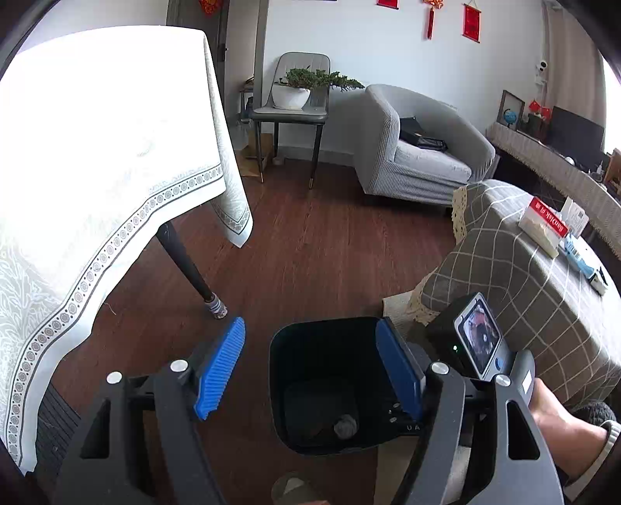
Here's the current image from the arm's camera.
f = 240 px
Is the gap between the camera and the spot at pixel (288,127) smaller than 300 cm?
yes
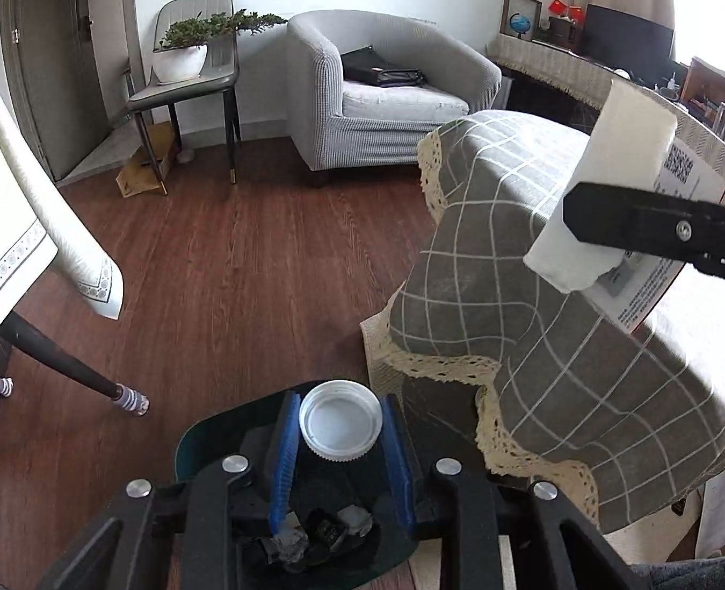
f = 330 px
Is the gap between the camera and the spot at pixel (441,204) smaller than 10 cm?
no
